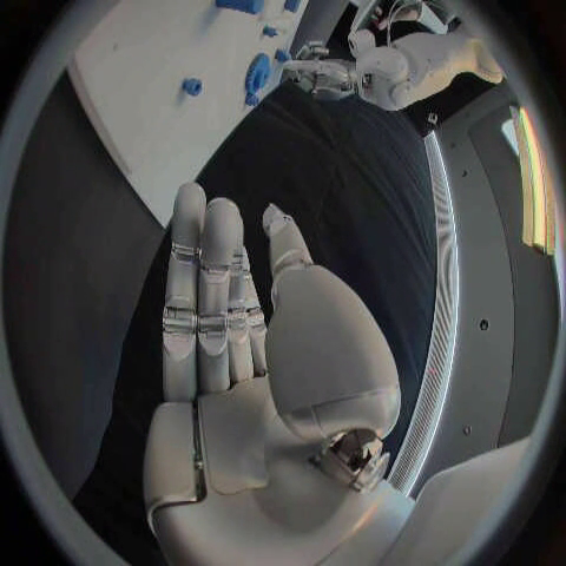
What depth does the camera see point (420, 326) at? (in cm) About 87.1 cm.
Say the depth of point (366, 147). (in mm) Close to 840 mm.
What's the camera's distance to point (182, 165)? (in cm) I'd say 17.2 cm.
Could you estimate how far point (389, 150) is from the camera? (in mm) I'd estimate 953 mm.
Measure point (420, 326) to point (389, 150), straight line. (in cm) Close to 113.9 cm.
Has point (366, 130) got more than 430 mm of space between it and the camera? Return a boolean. True
